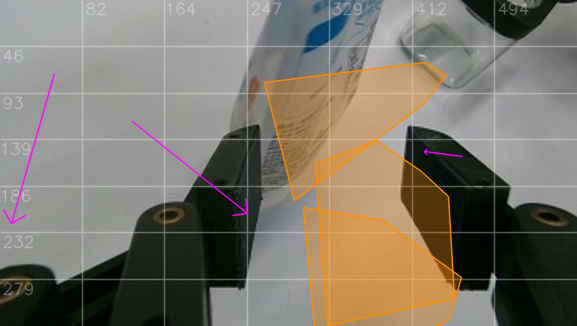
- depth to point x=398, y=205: 242 mm
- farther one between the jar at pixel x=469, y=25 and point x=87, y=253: The jar at pixel x=469, y=25
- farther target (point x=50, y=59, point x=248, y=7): Point x=248, y=7
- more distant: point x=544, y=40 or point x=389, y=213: Point x=544, y=40
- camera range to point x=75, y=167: 200 mm
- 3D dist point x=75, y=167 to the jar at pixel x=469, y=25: 271 mm
